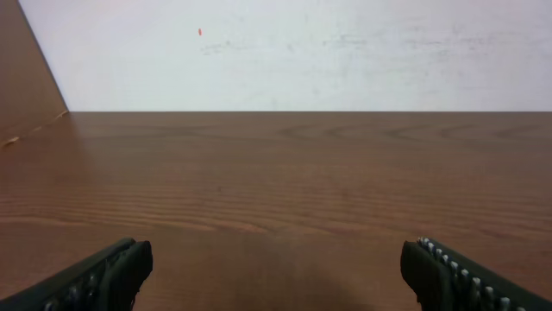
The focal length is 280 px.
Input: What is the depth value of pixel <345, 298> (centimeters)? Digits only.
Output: 25.3
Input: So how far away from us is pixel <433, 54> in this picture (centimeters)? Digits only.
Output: 53.9
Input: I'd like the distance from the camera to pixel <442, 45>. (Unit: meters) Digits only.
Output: 0.529
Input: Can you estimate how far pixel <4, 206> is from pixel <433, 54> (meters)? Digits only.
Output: 0.739
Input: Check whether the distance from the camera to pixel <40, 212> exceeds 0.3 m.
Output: yes
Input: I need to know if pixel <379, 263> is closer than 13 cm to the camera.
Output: no
